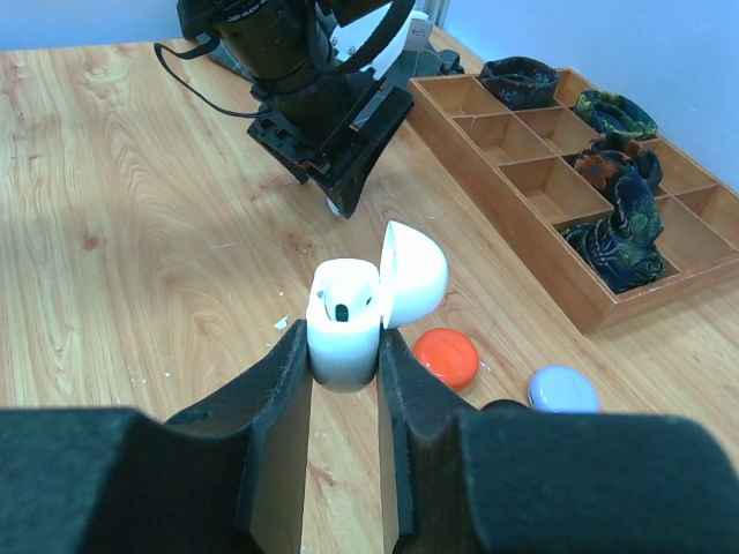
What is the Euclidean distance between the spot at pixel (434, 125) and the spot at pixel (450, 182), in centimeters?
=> 7.1 cm
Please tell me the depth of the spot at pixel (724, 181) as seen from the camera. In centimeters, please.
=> 50.5 cm
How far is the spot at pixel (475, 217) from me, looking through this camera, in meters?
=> 0.458 m
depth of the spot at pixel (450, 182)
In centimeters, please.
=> 49.0 cm
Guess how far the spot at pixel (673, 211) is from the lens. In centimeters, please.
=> 45.3 cm
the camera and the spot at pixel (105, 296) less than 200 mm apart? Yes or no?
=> no
